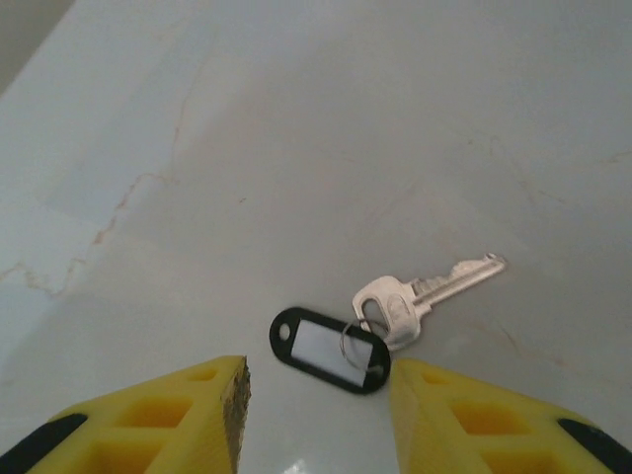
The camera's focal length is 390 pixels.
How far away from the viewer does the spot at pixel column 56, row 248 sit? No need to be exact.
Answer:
It's 9 inches away.
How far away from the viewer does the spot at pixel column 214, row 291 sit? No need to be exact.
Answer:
It's 7 inches away.
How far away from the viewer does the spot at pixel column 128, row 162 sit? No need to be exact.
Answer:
It's 9 inches away.
